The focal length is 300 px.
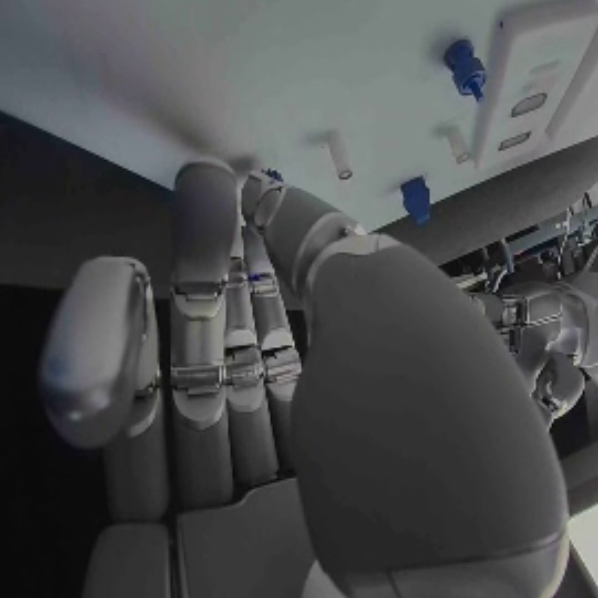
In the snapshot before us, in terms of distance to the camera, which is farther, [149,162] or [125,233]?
[125,233]

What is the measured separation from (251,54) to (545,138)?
226mm

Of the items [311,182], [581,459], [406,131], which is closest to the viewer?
[406,131]

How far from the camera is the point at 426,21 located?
8.3 cm

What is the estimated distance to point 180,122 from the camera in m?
0.100

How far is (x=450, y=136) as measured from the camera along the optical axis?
0.149 m

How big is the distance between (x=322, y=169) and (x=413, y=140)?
0.055 m

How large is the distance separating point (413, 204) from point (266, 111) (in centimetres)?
12.5

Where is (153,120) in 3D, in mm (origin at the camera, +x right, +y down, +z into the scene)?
(-53, -51, 94)

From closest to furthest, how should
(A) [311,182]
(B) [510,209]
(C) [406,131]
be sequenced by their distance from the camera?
(C) [406,131], (A) [311,182], (B) [510,209]

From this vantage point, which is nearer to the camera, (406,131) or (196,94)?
(196,94)

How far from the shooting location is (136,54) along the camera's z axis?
0.070 m

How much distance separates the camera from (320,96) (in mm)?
109

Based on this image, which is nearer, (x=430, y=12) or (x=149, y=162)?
(x=430, y=12)

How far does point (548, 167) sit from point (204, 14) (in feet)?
1.122

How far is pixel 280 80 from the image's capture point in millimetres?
97

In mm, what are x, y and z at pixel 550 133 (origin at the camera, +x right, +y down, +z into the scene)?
(184, -100, 158)

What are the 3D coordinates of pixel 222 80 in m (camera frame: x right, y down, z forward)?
(-0.027, -0.059, 0.090)

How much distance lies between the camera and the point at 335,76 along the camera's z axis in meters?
0.101

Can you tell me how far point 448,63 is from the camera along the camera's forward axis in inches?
3.89

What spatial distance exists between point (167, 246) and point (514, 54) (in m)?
0.211

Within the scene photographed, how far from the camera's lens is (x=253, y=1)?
6.8cm

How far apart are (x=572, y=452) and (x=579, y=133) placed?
3.284 m
